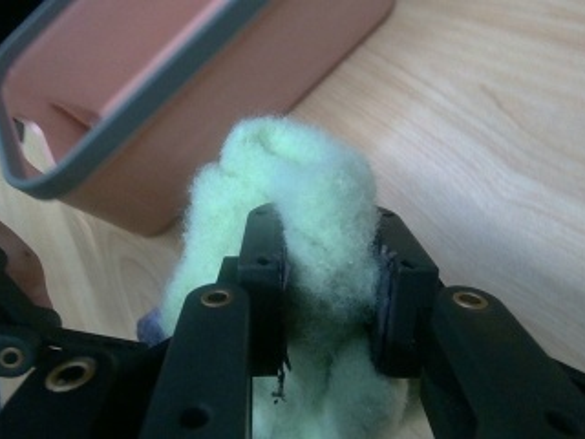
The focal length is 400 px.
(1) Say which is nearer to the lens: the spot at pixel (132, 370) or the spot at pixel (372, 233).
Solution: the spot at pixel (132, 370)
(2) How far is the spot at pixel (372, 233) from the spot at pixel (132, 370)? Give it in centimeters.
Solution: 5.6 cm
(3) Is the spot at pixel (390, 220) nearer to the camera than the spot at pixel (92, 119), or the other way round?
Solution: the spot at pixel (390, 220)
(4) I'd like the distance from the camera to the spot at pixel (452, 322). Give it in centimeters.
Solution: 6.6 cm
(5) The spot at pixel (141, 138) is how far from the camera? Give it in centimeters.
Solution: 20.9 cm
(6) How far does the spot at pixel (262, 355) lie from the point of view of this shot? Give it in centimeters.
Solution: 7.9 cm
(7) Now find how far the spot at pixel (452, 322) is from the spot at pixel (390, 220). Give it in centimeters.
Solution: 3.5 cm
